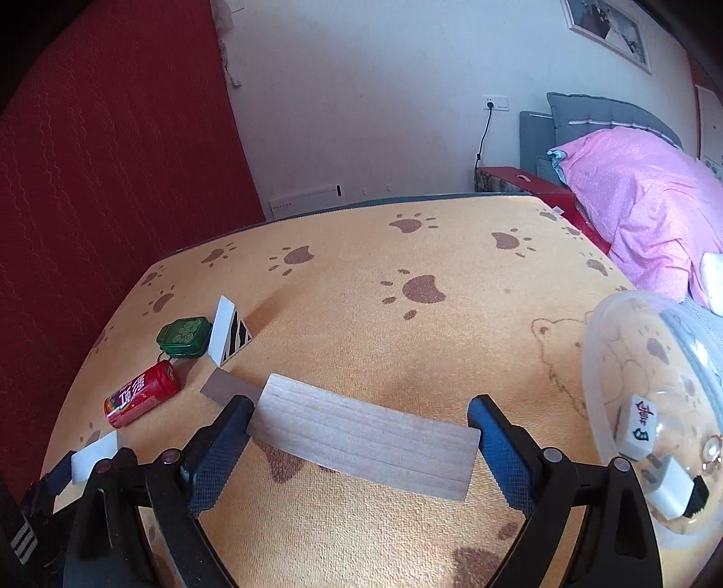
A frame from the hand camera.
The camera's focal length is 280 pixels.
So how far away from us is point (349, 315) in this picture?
24 centimetres
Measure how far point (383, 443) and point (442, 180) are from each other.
157 centimetres
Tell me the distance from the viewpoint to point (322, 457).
9 centimetres
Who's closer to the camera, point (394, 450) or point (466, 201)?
point (394, 450)
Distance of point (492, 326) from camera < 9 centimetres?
no
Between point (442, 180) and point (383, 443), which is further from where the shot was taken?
point (442, 180)
